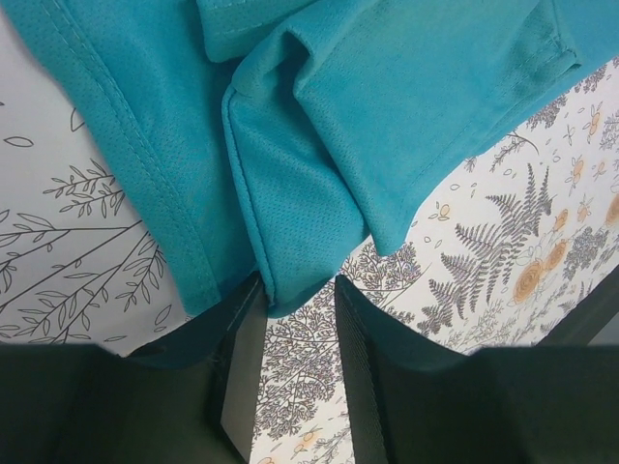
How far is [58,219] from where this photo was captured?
0.114 m

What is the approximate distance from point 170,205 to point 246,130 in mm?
34

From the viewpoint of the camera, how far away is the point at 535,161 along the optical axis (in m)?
0.252

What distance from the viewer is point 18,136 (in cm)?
10.1

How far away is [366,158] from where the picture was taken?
13.6cm

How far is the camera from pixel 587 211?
333 mm

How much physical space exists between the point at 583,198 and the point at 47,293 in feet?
1.248

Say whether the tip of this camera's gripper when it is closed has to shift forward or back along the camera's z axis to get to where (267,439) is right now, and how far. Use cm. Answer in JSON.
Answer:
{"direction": "forward", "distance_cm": 5.9}

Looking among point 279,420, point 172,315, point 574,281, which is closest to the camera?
point 172,315

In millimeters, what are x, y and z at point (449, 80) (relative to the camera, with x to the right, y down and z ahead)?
(61, -65, 157)

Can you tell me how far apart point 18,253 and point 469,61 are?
18.3cm

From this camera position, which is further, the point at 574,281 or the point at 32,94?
the point at 574,281

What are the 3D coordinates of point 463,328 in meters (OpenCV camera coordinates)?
(0.123, 0.070, 0.287)

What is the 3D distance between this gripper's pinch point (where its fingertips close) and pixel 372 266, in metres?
0.064

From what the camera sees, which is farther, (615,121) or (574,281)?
(574,281)

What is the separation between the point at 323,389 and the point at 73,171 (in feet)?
0.564

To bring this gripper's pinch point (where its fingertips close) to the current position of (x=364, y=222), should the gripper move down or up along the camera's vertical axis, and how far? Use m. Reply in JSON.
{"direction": "up", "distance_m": 0.023}

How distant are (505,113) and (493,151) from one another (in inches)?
1.46

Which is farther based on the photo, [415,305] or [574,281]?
[574,281]

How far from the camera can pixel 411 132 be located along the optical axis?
15.2 cm

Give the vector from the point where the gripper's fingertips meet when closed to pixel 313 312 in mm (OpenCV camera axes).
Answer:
(7, 21, 40)

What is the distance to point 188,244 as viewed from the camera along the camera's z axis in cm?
13.0

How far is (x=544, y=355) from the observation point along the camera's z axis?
3.3cm

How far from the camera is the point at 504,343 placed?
0.343 m

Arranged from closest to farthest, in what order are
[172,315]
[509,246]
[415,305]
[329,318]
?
[329,318], [172,315], [415,305], [509,246]

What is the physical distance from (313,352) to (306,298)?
0.069 m

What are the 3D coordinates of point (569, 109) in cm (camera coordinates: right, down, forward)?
(17.8, -8.4, 25.0)
